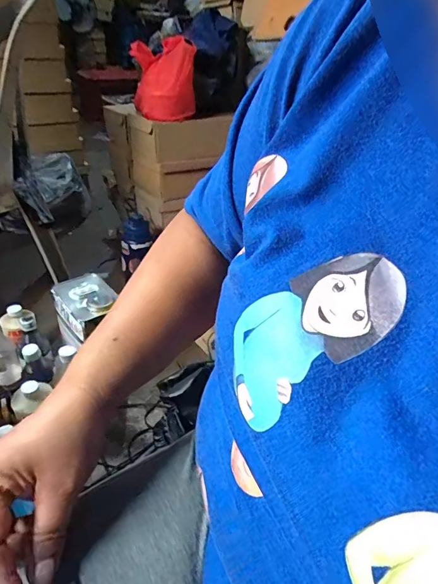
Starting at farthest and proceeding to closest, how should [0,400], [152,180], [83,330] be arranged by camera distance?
[152,180] → [83,330] → [0,400]

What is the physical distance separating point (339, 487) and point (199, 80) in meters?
1.071

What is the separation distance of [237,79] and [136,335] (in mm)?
1060

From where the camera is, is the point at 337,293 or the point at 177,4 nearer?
the point at 337,293

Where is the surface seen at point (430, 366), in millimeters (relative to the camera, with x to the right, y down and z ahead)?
(75, 26, 140)

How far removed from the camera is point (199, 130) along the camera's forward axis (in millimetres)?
1084

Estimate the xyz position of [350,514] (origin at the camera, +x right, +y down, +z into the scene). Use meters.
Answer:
(0.042, 0.072, 0.128)

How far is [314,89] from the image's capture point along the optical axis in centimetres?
18.9

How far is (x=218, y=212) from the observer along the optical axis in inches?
12.08

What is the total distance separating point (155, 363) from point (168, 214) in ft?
2.862

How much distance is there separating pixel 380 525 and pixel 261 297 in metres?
0.094

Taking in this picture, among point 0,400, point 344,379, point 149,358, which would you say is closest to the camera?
point 344,379

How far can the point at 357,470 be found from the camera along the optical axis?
0.435ft

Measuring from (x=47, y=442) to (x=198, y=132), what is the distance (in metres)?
0.986

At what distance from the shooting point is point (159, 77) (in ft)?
3.345

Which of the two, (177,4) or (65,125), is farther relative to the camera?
(177,4)

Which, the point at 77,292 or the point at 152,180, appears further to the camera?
the point at 152,180

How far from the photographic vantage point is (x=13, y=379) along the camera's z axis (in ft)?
3.006

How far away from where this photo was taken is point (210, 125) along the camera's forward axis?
1111 mm

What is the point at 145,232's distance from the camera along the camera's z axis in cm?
108.5

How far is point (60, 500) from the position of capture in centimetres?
25.0

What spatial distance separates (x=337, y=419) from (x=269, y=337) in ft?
0.140

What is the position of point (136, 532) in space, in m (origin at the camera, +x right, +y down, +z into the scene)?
(-0.056, 0.164, 0.271)
